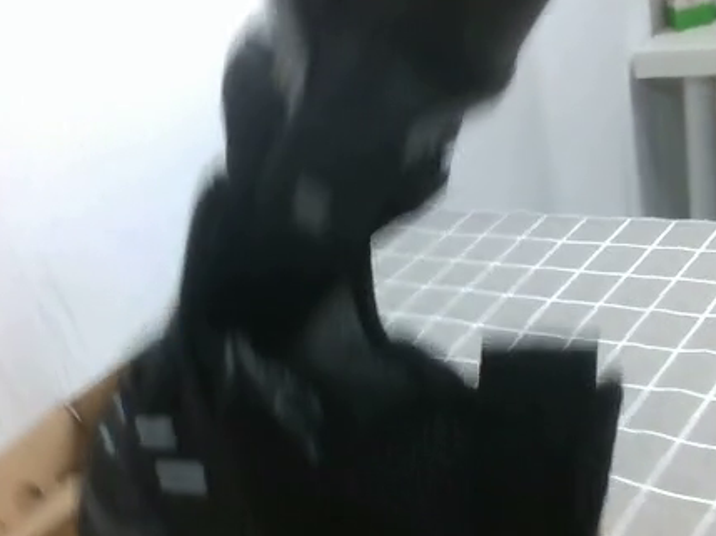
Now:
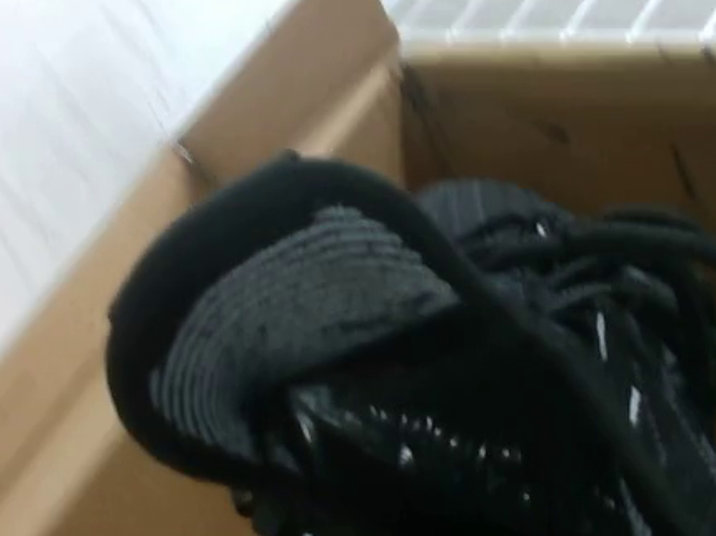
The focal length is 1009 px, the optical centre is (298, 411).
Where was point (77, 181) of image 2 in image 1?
out of view
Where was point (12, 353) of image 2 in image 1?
out of view
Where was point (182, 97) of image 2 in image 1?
[81, 372]
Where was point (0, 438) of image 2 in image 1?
out of view
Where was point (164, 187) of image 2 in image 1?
[52, 434]
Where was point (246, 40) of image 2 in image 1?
[137, 342]
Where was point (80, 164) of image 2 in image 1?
out of view
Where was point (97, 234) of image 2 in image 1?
out of view
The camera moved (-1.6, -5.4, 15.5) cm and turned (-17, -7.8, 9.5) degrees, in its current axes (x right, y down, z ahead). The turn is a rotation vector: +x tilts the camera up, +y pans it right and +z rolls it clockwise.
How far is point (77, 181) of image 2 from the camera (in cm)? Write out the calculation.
Match in image 1: out of view, so can't triangulate
Depth by eye ≈ 52.6 cm
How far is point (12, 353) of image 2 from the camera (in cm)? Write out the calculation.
Match in image 1: out of view, so can't triangulate
Depth by eye ≈ 51.8 cm
